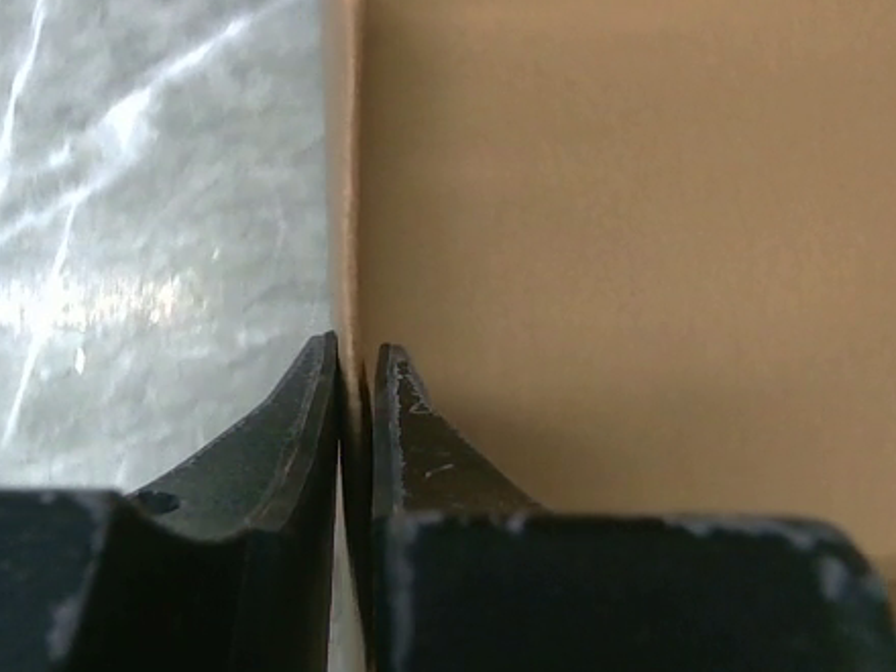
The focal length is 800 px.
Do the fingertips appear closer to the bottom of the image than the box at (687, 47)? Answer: yes
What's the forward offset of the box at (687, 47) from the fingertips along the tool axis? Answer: approx. 4.1 in
